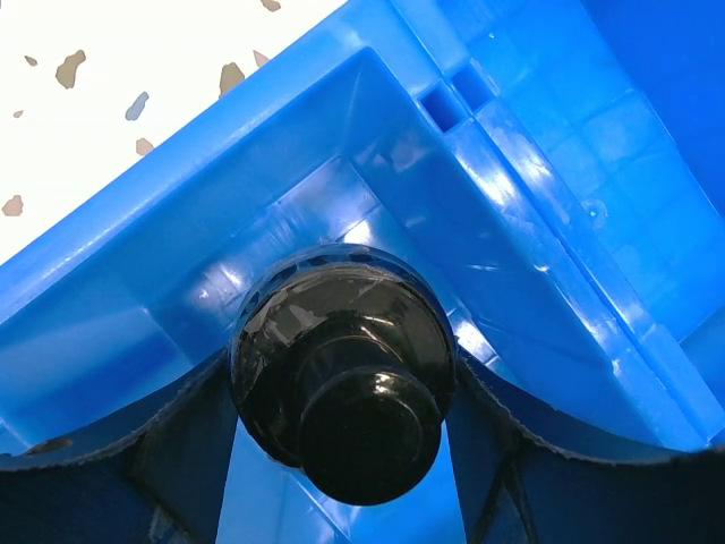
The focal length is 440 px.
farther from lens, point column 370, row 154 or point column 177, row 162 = Point column 370, row 154
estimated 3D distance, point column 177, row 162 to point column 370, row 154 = 9 centimetres
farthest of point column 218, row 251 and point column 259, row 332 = Point column 218, row 251
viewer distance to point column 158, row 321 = 21 centimetres
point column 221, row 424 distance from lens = 11 centimetres
